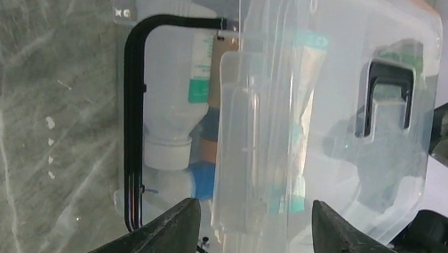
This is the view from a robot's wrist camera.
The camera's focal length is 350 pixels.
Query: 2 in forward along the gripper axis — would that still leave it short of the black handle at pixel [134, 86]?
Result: No.
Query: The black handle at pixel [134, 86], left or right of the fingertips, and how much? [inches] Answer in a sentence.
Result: Lining my fingers up with the black handle at pixel [134, 86] takes a sideways move of 2.3 in to the left.
